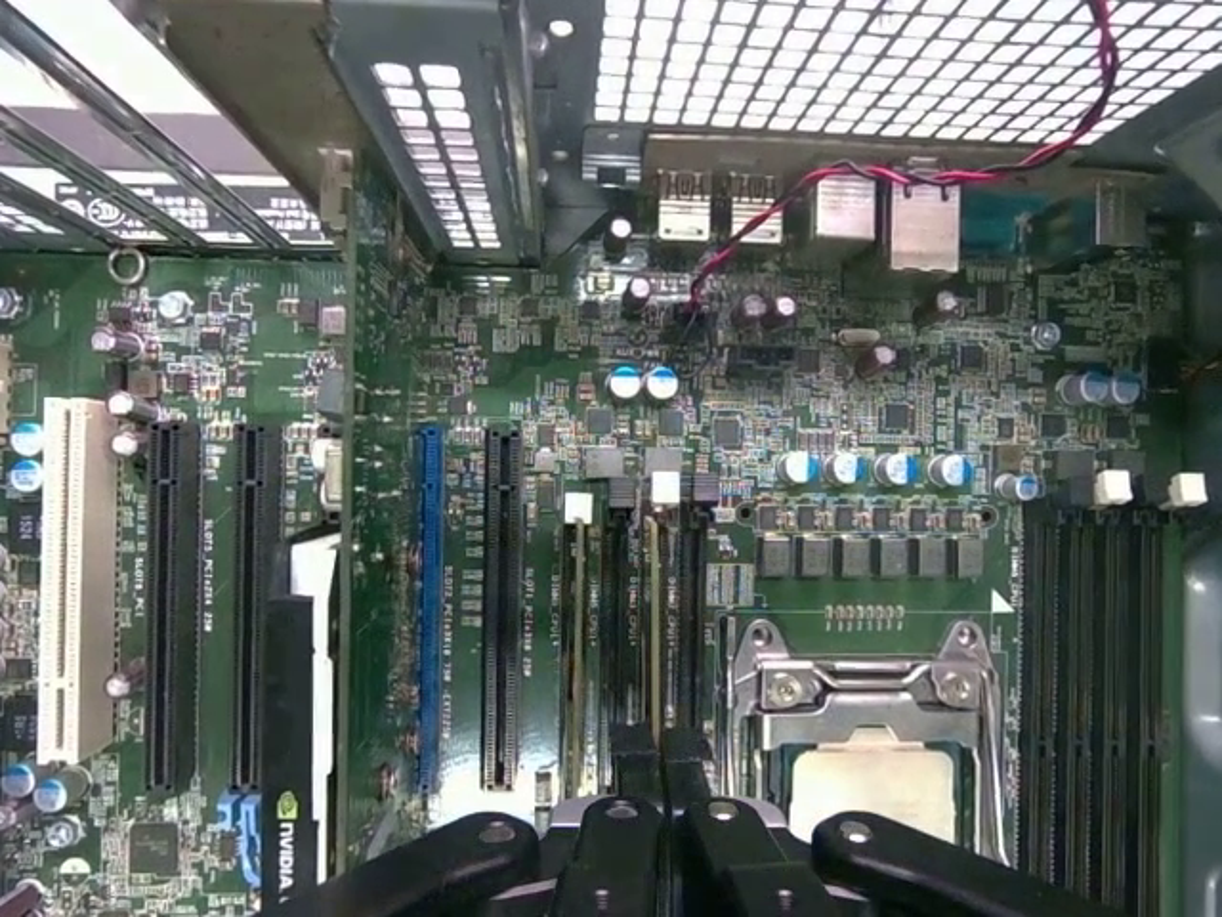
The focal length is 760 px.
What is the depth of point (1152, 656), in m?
0.201
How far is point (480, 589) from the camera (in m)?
0.195
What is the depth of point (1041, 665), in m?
0.197
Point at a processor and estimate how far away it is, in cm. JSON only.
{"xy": [867, 791], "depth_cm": 19.3}
